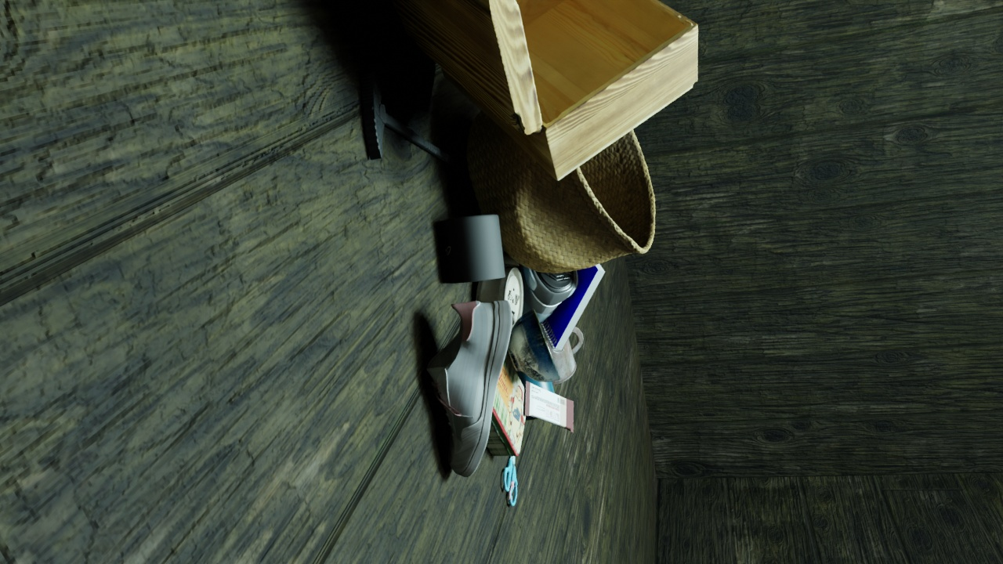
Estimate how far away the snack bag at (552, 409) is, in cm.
119.6
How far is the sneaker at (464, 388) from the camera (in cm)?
90.5
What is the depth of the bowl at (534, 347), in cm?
108.6
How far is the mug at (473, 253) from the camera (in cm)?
100.9
